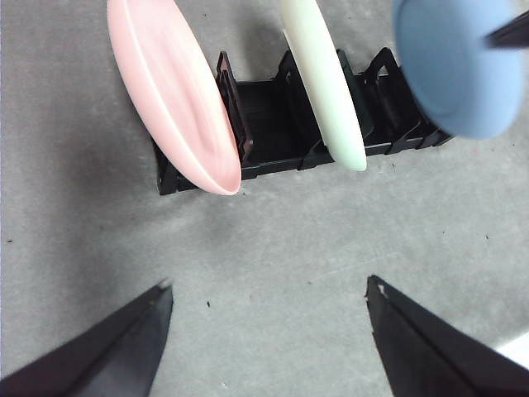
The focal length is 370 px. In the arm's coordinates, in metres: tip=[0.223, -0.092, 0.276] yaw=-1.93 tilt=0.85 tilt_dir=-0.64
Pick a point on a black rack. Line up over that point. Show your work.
Black rack: at (278, 136)
Spot straight below the gripper: (187, 347)
Gap right in the image ≈ 0.080 m
Gap up in the image ≈ 0.228 m
Image right, in the arm's axes = (cos(yaw), sin(yaw)) = (cos(-1.93), sin(-1.93)) = (-0.352, -0.936)
Image up, in the arm's axes = (-sin(yaw), cos(yaw)) = (0.936, -0.352)
Move = gap right · image right + gap up · image up = 0.080 · (-0.352, -0.936) + 0.228 · (0.936, -0.352) = (0.185, -0.155) m
New position = tip + move = (0.223, -0.092) + (0.185, -0.155) = (0.408, -0.247) m
Distance to move = √(0.185² + (-0.155)²) = 0.241 m
Lined up before the move (within 0.02 m)? 0.241 ≥ 0.02, so no
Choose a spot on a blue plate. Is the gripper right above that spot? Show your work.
Blue plate: at (465, 83)
Spot straight below the gripper: (187, 347)
Gap right in the image ≈ 0.214 m
Gap up in the image ≈ 0.219 m
Image right, in the arm's axes = (cos(yaw), sin(yaw)) = (cos(-1.93), sin(-1.93)) = (-0.352, -0.936)
Image up, in the arm's axes = (-sin(yaw), cos(yaw)) = (0.936, -0.352)
Move = gap right · image right + gap up · image up = 0.214 · (-0.352, -0.936) + 0.219 · (0.936, -0.352) = (0.130, -0.277) m
New position = tip + move = (0.223, -0.092) + (0.130, -0.277) = (0.353, -0.369) m
Distance to move = √(0.130² + (-0.277)²) = 0.306 m
Lined up (within 0.02 m)? 0.306 ≥ 0.02, so no
